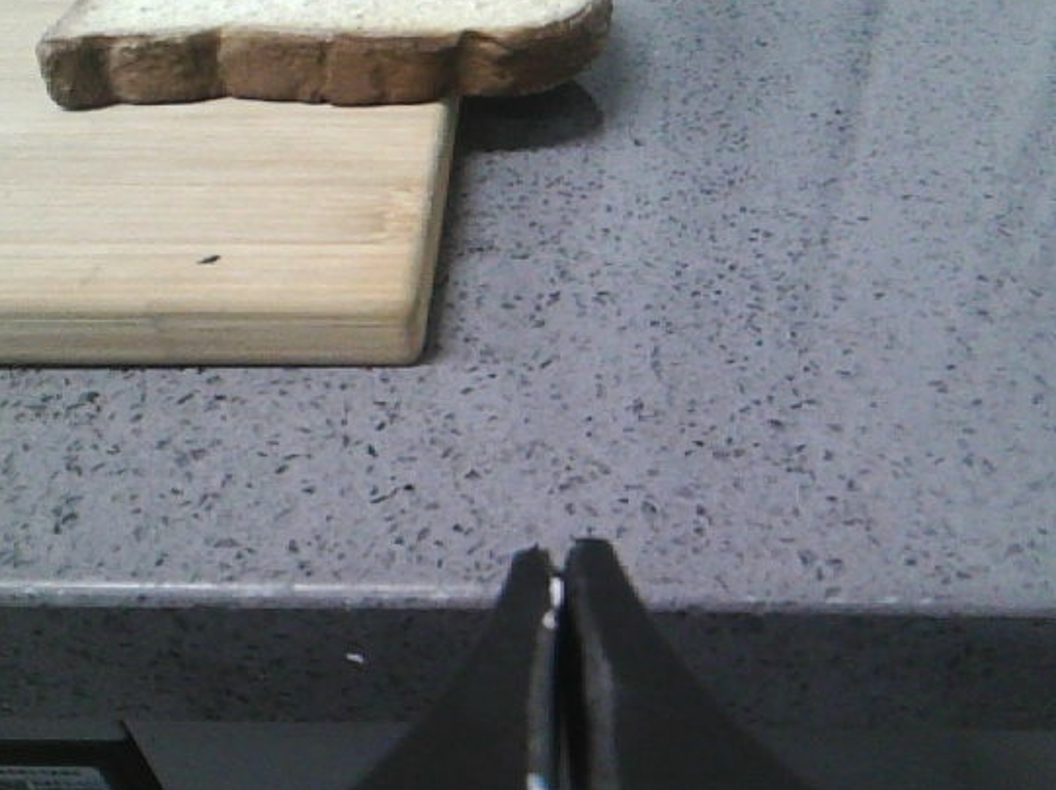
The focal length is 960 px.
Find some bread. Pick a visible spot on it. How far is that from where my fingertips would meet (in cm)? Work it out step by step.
Where the fingertips would meet: pixel (578, 619), depth: about 11.7 cm
Bread: pixel (307, 6), depth: about 24.5 cm
Ahead = object depth - fingertip depth = 24.5 - 11.7 = 12.8 cm
Right of the fingertips: about -6.5 cm
Down from the fingertips: about -12.0 cm
Distance = sqrt(ahead^2 + right^2 + down^2) = sqrt(12.8^2 + (-6.5)^2 + (-12.0)^2) = 18.7 cm
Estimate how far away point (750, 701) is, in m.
0.160
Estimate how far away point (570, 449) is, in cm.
17.5
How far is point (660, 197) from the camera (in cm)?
24.1
